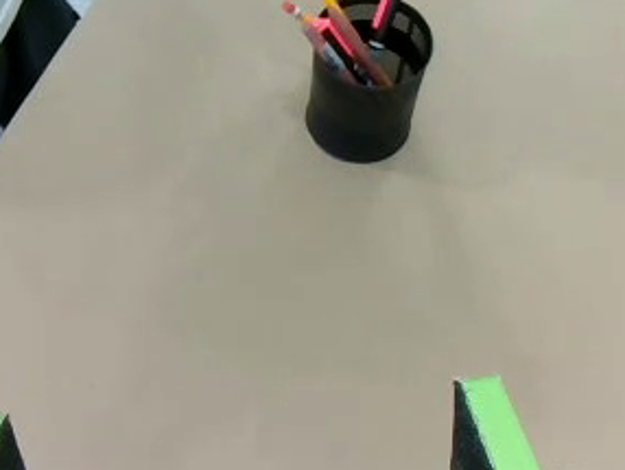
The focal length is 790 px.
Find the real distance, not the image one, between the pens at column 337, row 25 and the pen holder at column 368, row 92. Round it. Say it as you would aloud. Five centimetres.
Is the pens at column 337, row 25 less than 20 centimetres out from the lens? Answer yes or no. No.
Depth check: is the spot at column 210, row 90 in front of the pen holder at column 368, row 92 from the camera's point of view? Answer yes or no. No.
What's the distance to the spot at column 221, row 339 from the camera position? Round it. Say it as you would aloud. Fifty-three centimetres.
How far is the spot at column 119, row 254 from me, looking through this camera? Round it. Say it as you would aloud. Fifty-five centimetres.
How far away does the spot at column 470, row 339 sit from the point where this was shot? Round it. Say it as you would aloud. Fifty-five centimetres.
